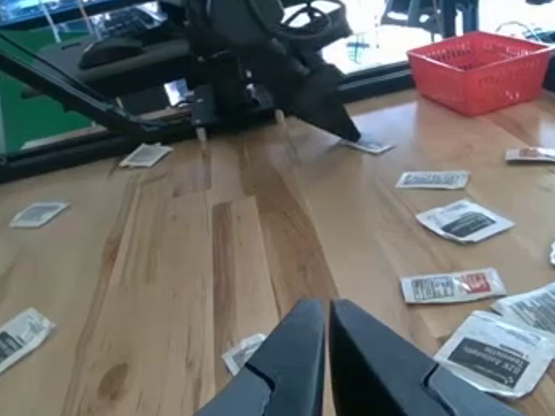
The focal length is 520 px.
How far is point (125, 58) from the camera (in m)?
0.92
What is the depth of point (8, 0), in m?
3.22
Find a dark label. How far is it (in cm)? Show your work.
Position in the image: (481, 357)
Endpoints: (459, 346), (520, 375)
Span in pixels = sqrt((520 - 459)^2 + (375 - 346)^2) = 68 px
Actual span ≈ 3.4 cm
Distance from the camera = focal length * actual span / span in pixels = 520 * 3.4 / 68 = 26.0 cm
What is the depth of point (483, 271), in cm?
34.8
